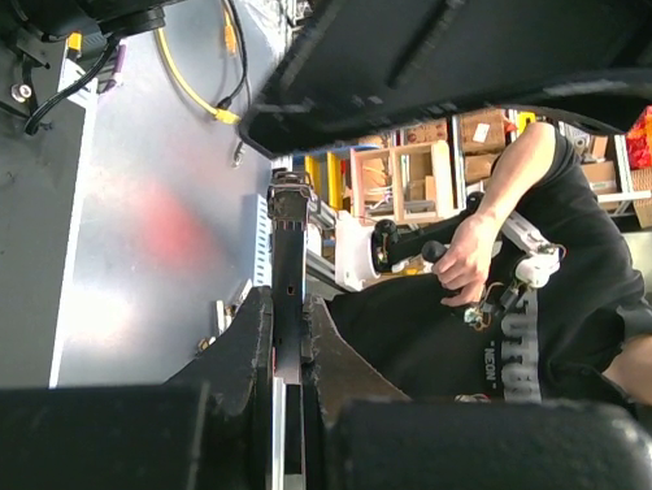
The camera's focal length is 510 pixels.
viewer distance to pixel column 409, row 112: 4.6 in
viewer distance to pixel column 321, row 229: 40.0 in
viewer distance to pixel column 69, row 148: 16.7 in
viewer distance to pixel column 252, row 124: 4.7 in
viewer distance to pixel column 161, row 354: 21.0 in
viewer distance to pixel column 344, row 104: 4.6 in
